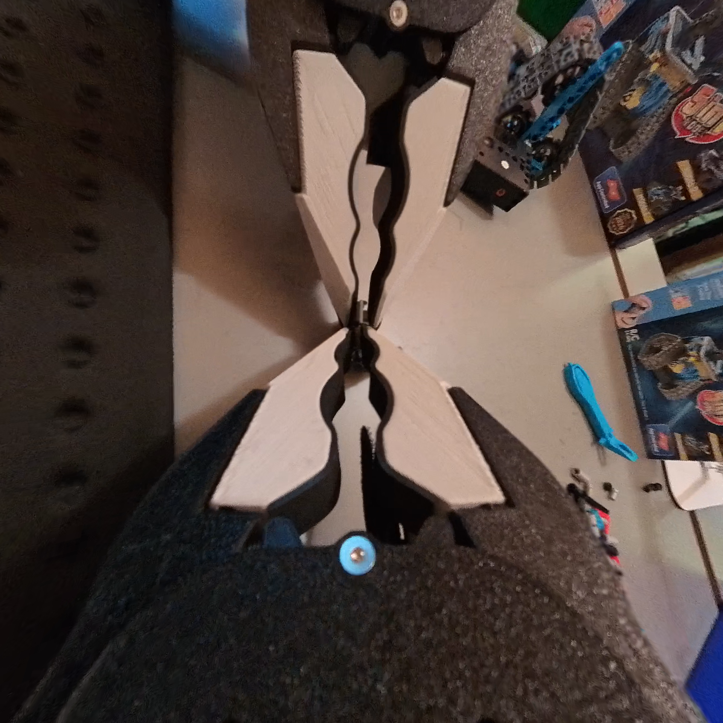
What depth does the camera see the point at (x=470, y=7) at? It's about 99 mm away.
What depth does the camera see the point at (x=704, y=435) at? It's about 298 mm away.
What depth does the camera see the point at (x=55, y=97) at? It's about 118 mm away.
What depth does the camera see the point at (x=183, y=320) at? It's about 141 mm away.
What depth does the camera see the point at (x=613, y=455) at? It's about 296 mm away.
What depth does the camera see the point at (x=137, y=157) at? It's about 132 mm away.
